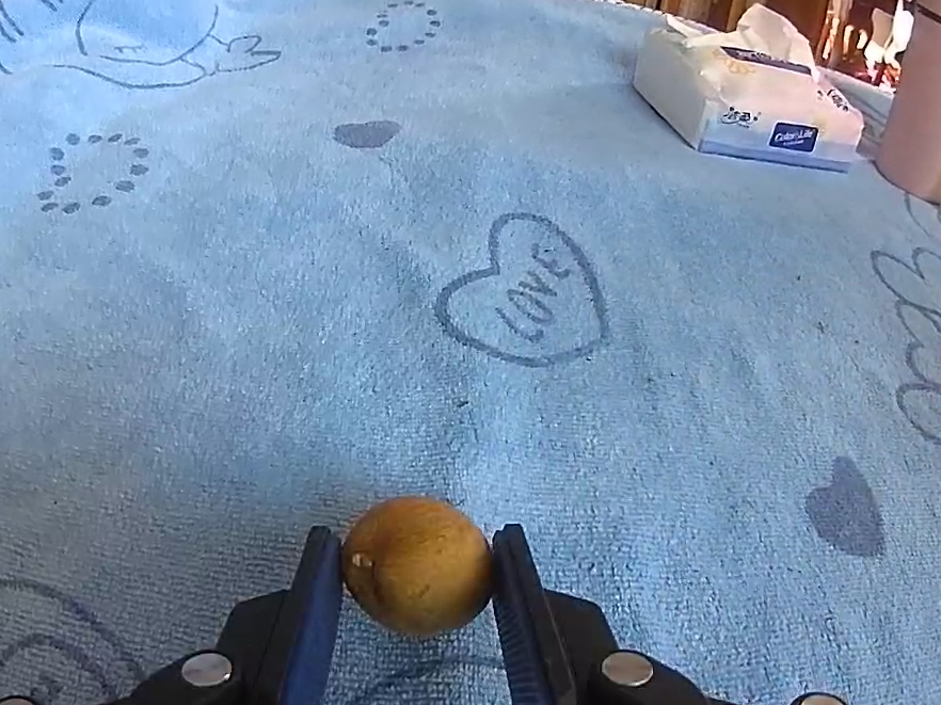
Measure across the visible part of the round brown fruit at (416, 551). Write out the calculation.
Actual size ≈ 2.6 cm
Opposite edges: (416, 496), (416, 637)
Apparent size = 637 - 496 = 141 px
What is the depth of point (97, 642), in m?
0.121
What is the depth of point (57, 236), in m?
0.213
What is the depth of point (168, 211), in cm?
23.3
